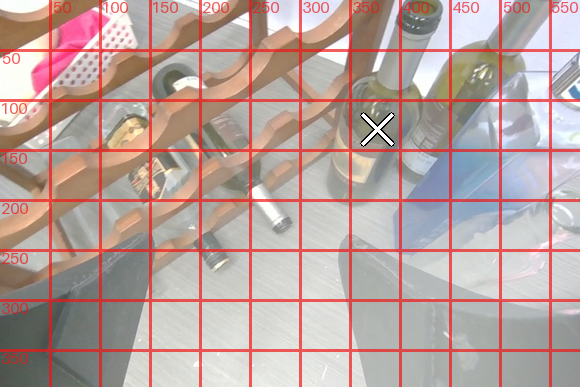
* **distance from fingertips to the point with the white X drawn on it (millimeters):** 229
